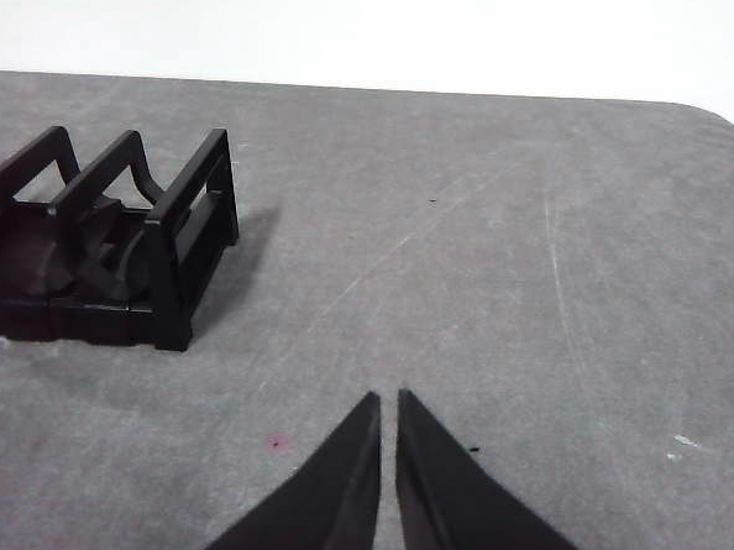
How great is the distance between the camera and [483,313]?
1.100 feet

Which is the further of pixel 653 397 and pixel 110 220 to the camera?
pixel 110 220

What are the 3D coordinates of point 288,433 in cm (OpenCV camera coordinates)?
(-3.6, 7.3, 25.7)

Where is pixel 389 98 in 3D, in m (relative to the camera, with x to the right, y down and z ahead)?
(0.027, -0.212, 0.667)

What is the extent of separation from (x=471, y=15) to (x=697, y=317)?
0.453 metres

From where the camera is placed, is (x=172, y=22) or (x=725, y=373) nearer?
(x=725, y=373)

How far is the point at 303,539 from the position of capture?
70mm

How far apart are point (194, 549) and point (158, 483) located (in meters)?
0.035

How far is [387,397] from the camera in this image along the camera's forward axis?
0.277 metres

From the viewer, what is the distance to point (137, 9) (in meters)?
0.648

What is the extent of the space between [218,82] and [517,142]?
365 millimetres

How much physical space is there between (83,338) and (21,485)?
8.8 cm

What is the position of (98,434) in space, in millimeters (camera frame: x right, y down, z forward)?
(-119, 71, 253)

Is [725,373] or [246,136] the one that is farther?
[246,136]

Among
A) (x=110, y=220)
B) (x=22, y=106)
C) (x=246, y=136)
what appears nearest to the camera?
(x=110, y=220)

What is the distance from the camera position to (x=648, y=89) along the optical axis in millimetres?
685

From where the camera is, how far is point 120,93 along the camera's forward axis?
0.628 m

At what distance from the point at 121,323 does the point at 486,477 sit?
25.7 cm

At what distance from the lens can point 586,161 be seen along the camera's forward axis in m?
0.536

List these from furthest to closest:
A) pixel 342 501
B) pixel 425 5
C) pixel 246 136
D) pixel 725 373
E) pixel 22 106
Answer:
1. pixel 425 5
2. pixel 22 106
3. pixel 246 136
4. pixel 725 373
5. pixel 342 501

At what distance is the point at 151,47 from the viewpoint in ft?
2.201

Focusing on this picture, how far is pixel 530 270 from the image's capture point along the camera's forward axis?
0.376 m

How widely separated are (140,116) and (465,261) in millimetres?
384
